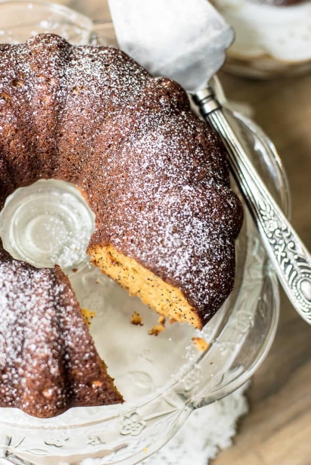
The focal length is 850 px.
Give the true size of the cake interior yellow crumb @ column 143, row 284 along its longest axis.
8.3 cm
